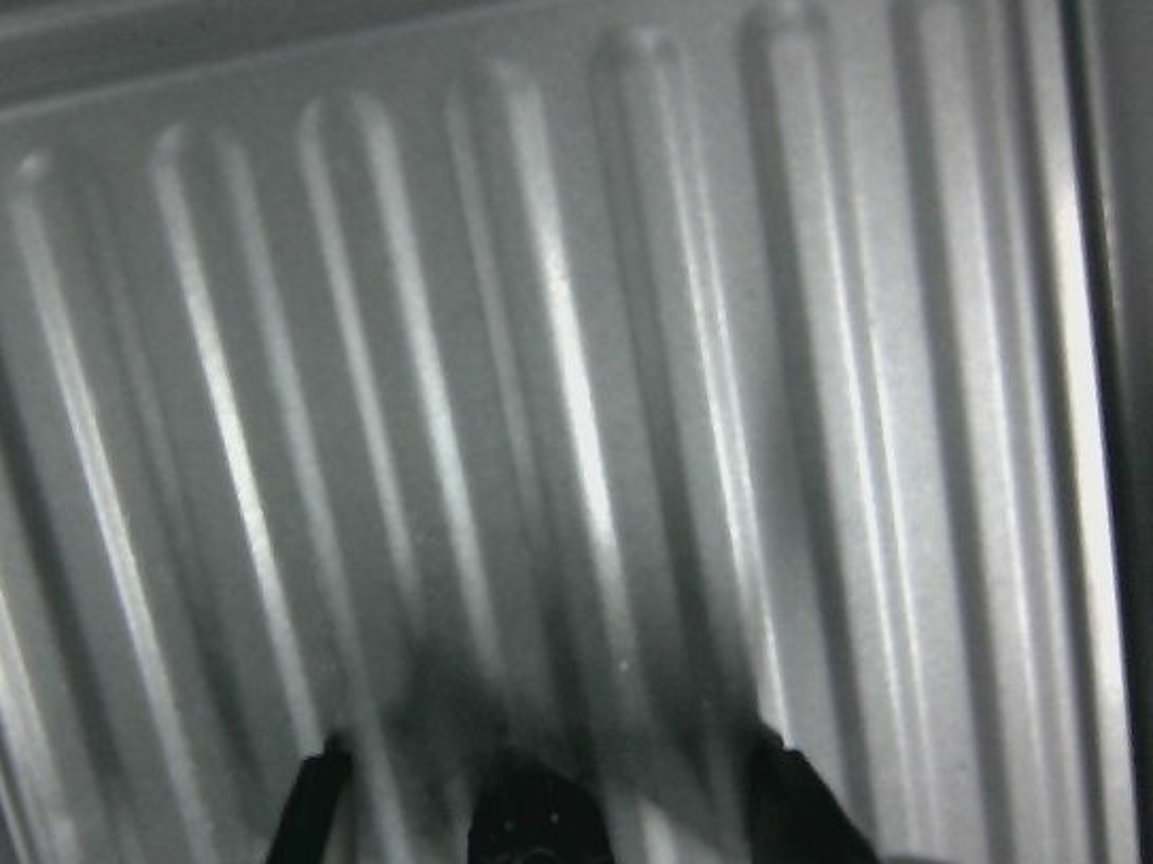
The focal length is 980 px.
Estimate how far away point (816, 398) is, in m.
0.140
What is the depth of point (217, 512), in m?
0.143
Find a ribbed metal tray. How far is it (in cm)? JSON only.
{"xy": [442, 349], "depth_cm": 13.9}
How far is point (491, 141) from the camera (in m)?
0.133
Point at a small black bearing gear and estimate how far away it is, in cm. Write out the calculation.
Position in the image: (542, 862)
Edge pixels: (468, 856), (612, 856)
Size in the image = 612 - 468 = 144 px
True size ≈ 2.1 cm
Distance from the camera = focal length * true size / size in the image = 980 * 2.1 / 144 = 14.3 cm
